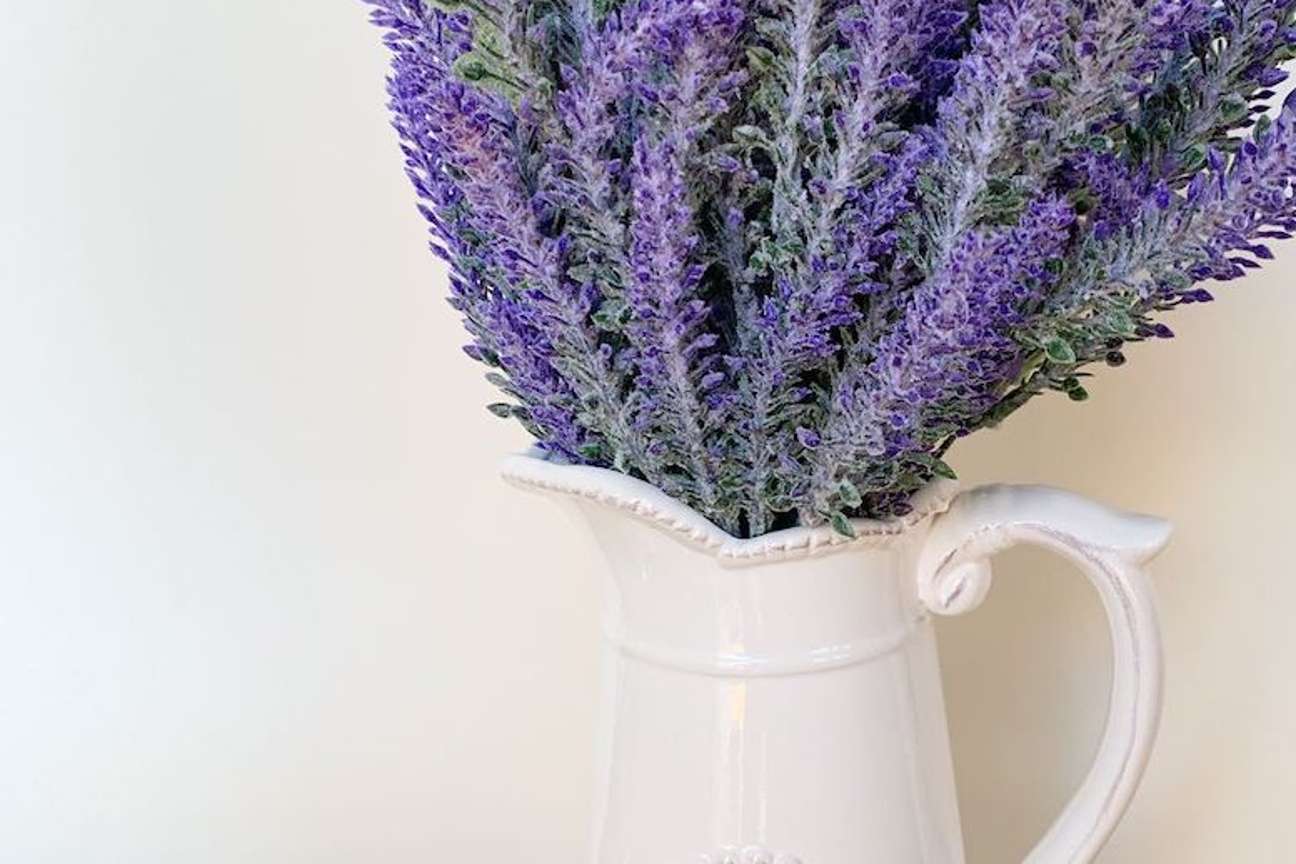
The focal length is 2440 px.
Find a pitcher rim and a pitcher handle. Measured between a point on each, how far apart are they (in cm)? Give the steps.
Pitcher rim: at (704, 527), depth: about 65.0 cm
Pitcher handle: at (1125, 714), depth: about 70.7 cm
Offset in the image plane: about 13.0 cm
Depth offset = 70.7 - 65.0 = 5.7 cm
Straight-line distance = sqrt(offset in the image plane^2 + depth offset^2) = sqrt(13.0^2 + 5.7^2) = 14.2 cm
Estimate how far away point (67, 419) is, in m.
0.921
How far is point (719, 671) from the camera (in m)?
0.667
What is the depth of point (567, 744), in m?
0.942
